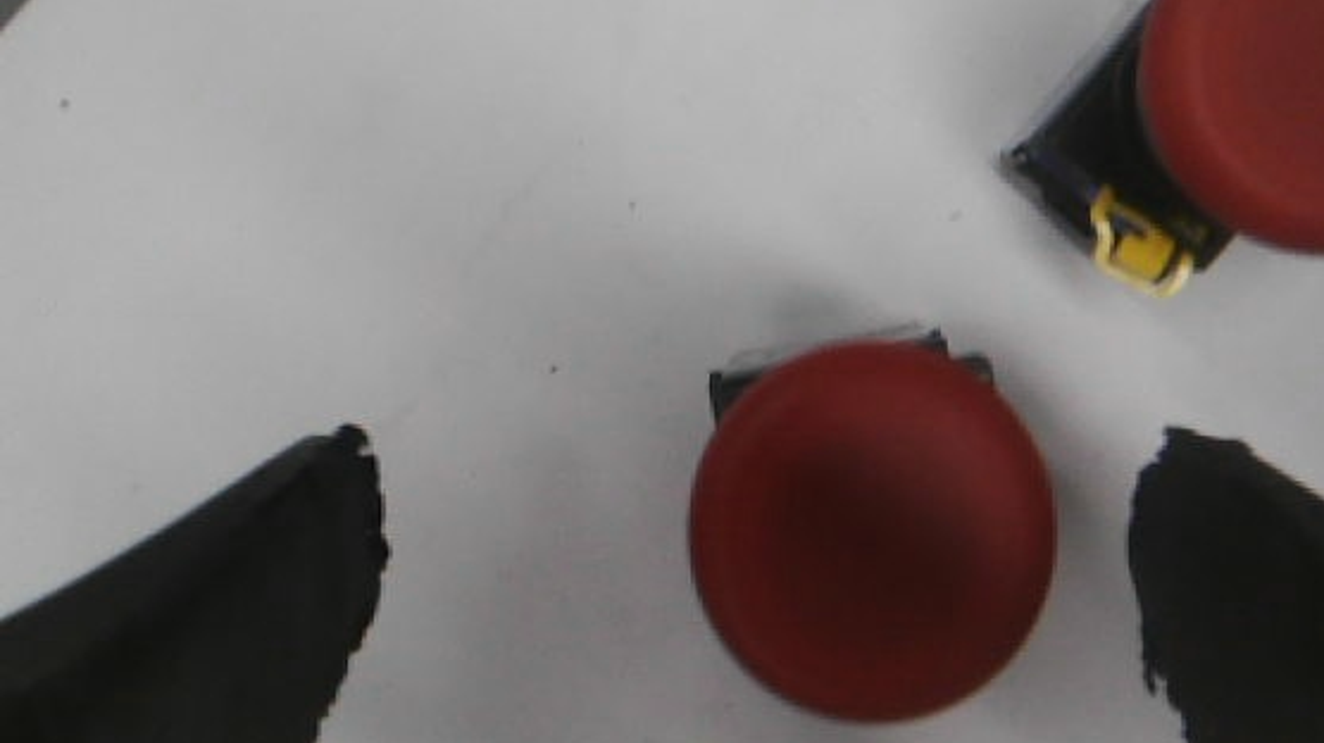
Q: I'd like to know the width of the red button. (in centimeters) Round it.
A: 4
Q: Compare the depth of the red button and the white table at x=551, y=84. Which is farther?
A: white table
